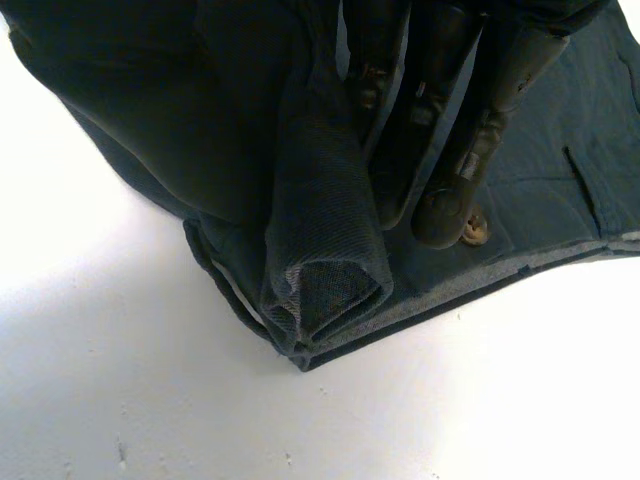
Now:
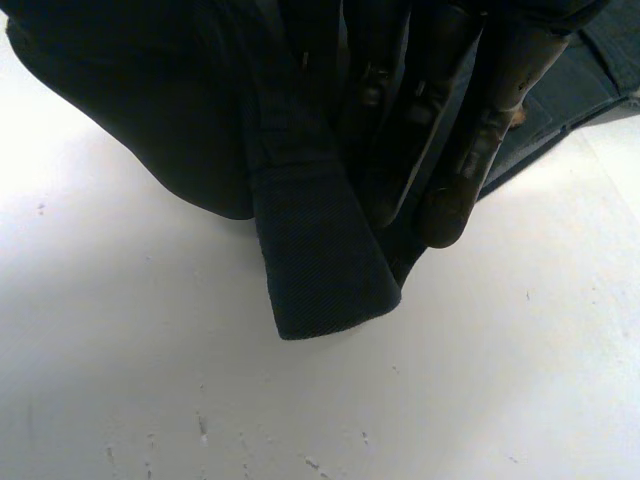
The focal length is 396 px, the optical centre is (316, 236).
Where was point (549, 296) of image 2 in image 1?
[479, 316]
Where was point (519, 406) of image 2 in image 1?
[444, 424]
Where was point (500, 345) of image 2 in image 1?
[428, 365]
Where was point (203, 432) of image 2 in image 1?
[122, 459]
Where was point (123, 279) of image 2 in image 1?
[48, 307]
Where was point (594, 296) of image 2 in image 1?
[523, 315]
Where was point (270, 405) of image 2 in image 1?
[193, 429]
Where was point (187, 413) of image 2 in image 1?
[107, 440]
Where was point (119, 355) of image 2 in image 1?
[39, 383]
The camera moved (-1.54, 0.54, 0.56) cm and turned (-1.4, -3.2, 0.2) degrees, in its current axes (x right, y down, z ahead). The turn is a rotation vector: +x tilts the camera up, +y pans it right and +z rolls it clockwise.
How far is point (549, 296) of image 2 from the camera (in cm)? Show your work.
In image 1: (479, 316)
Lens distortion: small
Without the rotation = (479, 316) rotated by (1.4, 3.2, -0.2) degrees = (505, 307)
Parallax in x = 505 - 549 = -44 px
Pixels from centre = 505 - 316 = 189 px
Depth = (focal length * move right - pixels from centre * move ahead) / parallax = (396 * (-1.54) - 189 * 0.56) / (-44) = (-609.84 - 105.84) / (-44) = -715.68 / (-44) = 16.3 cm
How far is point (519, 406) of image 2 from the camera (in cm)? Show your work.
In image 1: (444, 424)
Lens distortion: small
Without the rotation = (444, 424) rotated by (1.4, 3.2, -0.2) degrees = (468, 415)
Parallax in x = 468 - 519 = -51 px
Pixels from centre = 468 - 316 = 152 px
Depth = (focal length * move right - pixels from centre * move ahead) / parallax = (396 * (-1.54) - 152 * 0.56) / (-51) = (-609.84 - 85.12) / (-51) = -694.96 / (-51) = 13.6 cm
